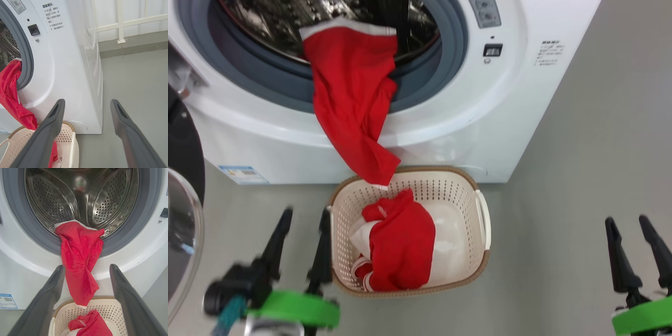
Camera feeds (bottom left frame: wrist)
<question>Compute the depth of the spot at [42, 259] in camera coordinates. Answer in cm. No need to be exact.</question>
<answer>approx. 33 cm</answer>
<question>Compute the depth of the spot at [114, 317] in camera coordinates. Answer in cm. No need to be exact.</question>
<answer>approx. 45 cm</answer>
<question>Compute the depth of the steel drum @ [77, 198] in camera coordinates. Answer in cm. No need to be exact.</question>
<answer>approx. 56 cm</answer>
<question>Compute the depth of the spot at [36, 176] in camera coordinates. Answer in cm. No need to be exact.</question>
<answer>approx. 45 cm</answer>
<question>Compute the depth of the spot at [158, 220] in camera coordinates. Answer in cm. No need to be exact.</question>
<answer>approx. 27 cm</answer>
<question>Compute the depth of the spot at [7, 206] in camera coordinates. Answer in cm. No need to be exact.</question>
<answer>approx. 23 cm</answer>
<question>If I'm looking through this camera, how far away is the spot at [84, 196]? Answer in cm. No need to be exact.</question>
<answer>approx. 56 cm</answer>
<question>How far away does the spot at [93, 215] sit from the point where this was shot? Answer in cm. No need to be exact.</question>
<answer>approx. 60 cm</answer>
